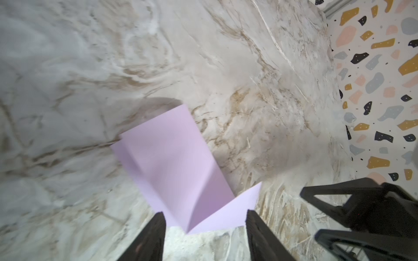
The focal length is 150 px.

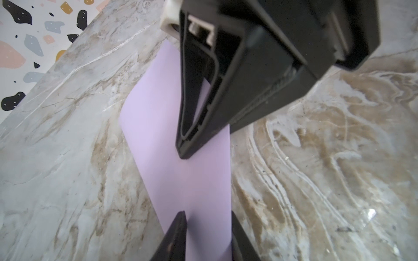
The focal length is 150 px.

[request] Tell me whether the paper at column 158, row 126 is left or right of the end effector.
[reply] left
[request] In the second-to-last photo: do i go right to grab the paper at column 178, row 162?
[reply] nope
